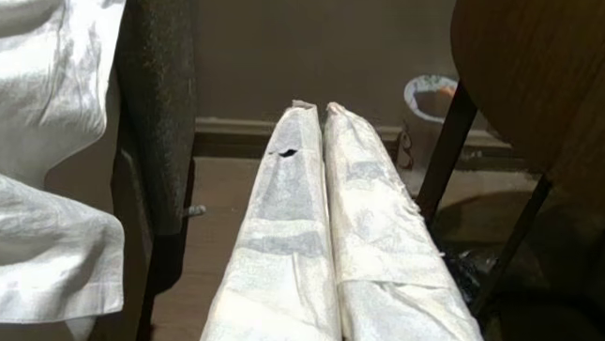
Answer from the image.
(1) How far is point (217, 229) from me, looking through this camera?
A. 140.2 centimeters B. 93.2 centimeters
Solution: B
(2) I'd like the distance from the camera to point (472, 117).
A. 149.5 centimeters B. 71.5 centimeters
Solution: B
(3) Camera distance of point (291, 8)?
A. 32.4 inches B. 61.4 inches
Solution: A
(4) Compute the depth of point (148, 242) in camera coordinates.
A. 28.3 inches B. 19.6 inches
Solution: A
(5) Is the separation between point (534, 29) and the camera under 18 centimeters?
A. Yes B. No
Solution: B
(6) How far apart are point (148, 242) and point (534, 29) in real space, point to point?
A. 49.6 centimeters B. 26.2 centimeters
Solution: A
